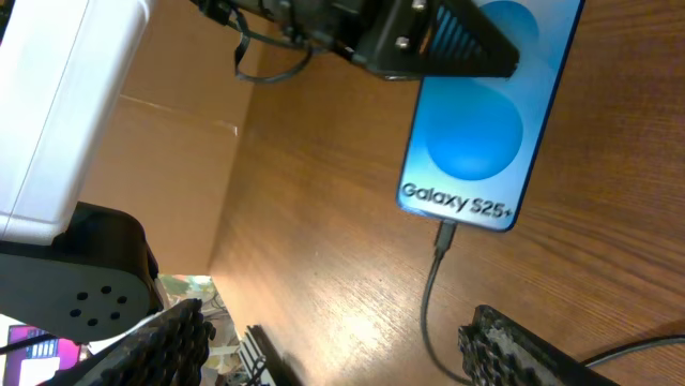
Looking at this photo, what's the depth of point (29, 134)?
Answer: about 7.5 inches
How far away from the viewer does point (391, 86) sit?
Answer: about 17.6 inches
How far does point (397, 305) lie from the point of view of this shot?
Answer: about 14.8 inches
How far into the scene is point (340, 187), counting from the camera?
Answer: about 19.6 inches
From point (29, 134), how far is point (391, 86)?
Answer: about 14.4 inches
what is distance between point (52, 184) and point (340, 187)
Answer: about 13.4 inches
Estimate the true distance between point (73, 58) and point (397, 305).
Answer: about 13.5 inches
